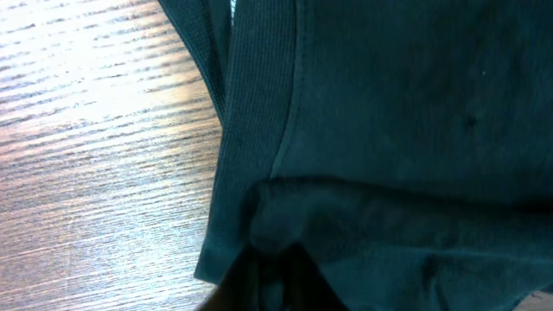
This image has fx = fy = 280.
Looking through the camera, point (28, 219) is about 9.8 cm away.
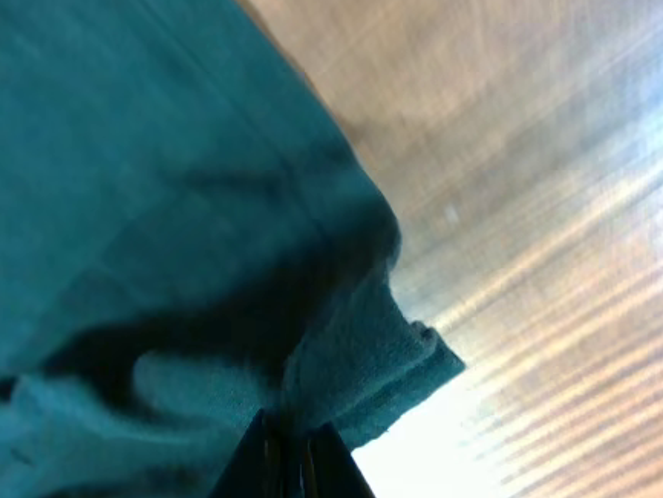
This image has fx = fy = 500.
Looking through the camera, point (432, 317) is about 17.7 cm away.
